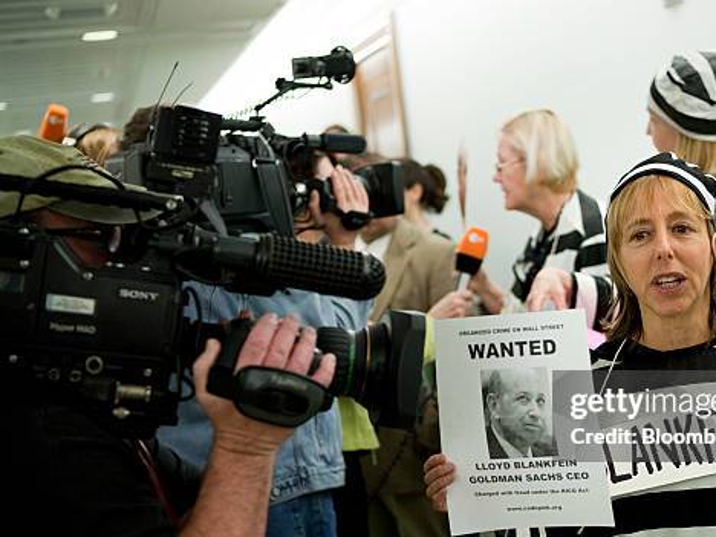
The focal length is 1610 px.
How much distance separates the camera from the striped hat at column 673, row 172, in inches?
Looks like 91.3 in.
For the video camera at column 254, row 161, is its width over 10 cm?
Yes.
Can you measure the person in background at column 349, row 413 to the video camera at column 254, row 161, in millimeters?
838 mm
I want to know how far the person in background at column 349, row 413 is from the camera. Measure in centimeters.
Roughly 344.6 cm.
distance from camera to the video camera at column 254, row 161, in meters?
Looks like 2.766 m.
